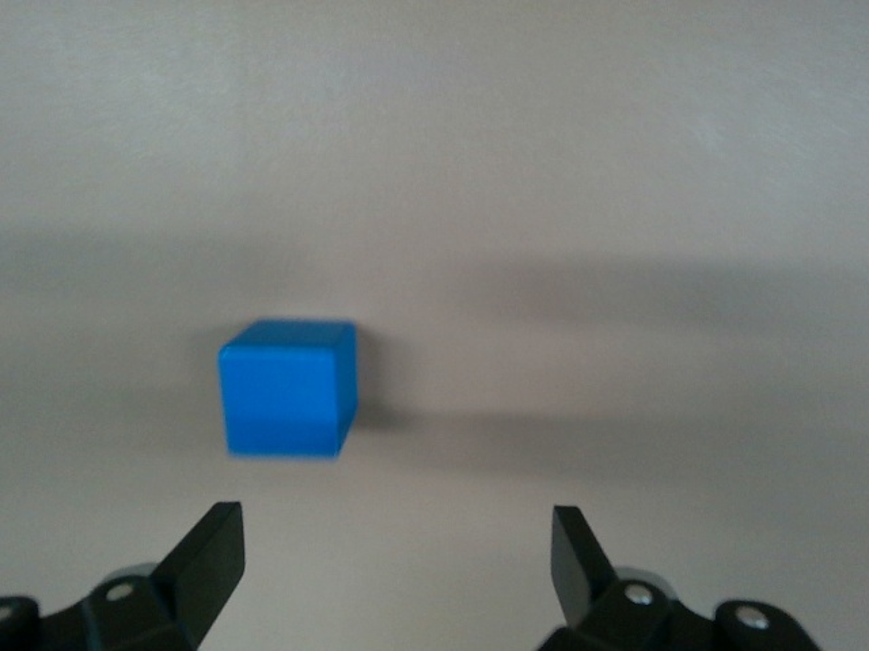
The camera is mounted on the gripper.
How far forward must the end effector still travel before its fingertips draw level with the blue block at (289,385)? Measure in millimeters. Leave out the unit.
61

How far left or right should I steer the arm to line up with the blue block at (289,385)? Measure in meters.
left: 0.05

